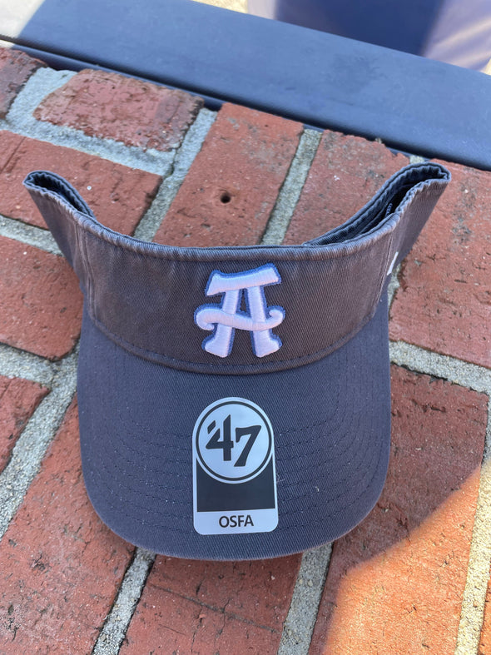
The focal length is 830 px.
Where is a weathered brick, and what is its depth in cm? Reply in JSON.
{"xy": [122, 110], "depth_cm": 60.2}
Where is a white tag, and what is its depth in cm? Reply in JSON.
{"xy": [234, 469], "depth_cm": 43.4}
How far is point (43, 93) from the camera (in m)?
0.61
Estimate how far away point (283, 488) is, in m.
0.43
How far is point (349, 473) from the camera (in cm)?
44.9
